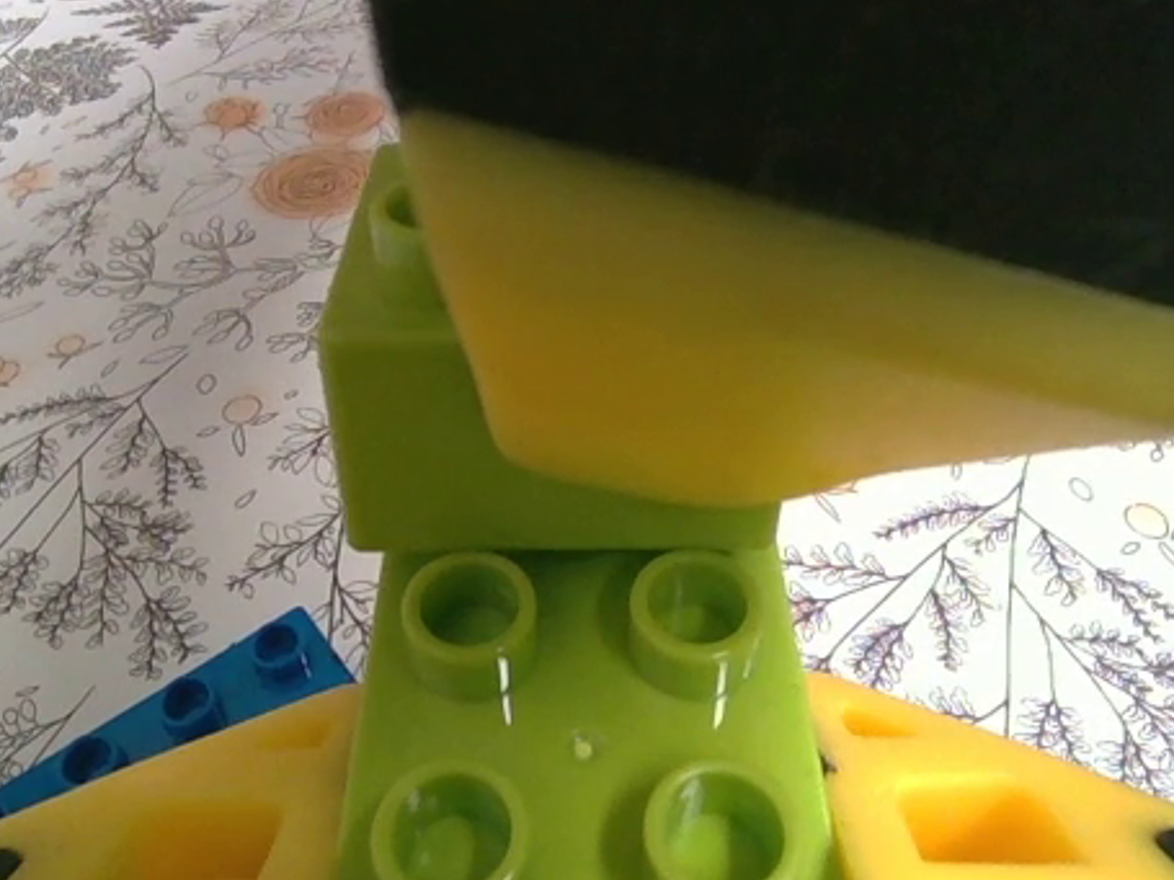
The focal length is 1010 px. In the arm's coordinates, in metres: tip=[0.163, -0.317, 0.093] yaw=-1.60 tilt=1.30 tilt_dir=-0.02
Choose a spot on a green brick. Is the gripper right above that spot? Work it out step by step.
Green brick: pixel (587, 801)
Where the gripper would land: (582, 733)
Error right in the image ≈ 0.001 m
Error up in the image ≈ -0.018 m
Image right, in the arm's axes = (cos(yaw), sin(yaw)) = (cos(-1.60), sin(-1.60)) = (-0.029, -1.000)
Image up, in the arm's axes = (-sin(yaw), cos(yaw)) = (1.000, -0.029)
Move = error right * image right + error up * image up = 0.001 * (-0.029, -1.000) + (-0.018) * (1.000, -0.029) = (-0.018, 0.000) m
New position = tip + move = (0.163, -0.317) + (-0.018, 0.000) = (0.145, -0.317) m
Distance to move = sqrt((-0.018)^2 + 0.000^2) = 0.018 m
Lined up (within 0.02 m)? 0.018 < 0.02, so yes
